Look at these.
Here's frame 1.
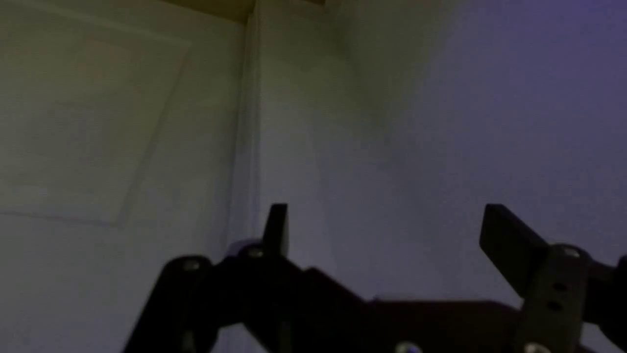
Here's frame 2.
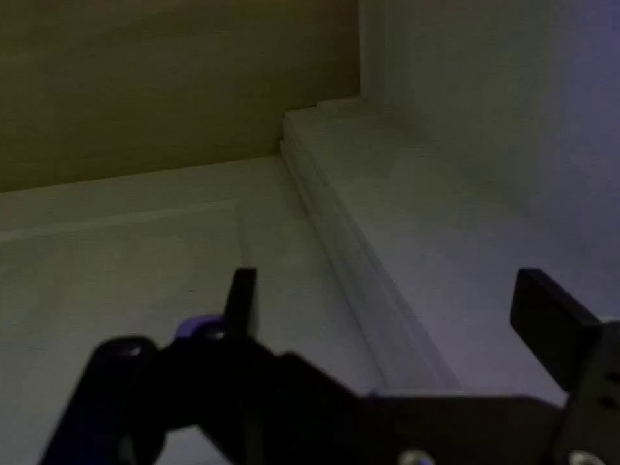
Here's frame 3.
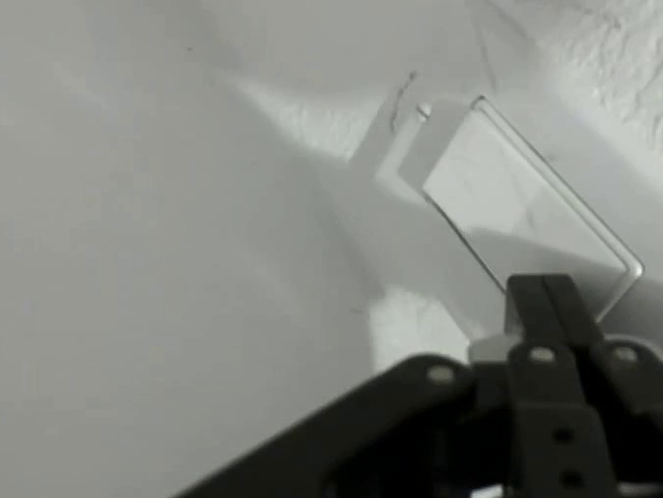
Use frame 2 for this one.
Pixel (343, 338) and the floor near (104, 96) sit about 0.842 m from each other.
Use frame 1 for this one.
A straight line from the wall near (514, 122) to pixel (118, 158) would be 0.543 m long.
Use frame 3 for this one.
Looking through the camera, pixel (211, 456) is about 0.169 m away.
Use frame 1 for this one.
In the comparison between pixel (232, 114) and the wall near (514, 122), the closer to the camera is the wall near (514, 122).
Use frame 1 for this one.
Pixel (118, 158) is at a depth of 0.554 m.
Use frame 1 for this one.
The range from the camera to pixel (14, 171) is 0.472 m.
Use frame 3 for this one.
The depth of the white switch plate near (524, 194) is 0.181 m.
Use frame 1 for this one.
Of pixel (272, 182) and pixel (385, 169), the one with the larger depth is pixel (385, 169).
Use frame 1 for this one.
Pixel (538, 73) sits 0.364 m from the camera.
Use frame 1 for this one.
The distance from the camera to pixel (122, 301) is 0.407 m.
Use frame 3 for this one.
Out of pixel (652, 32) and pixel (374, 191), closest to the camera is pixel (652, 32).
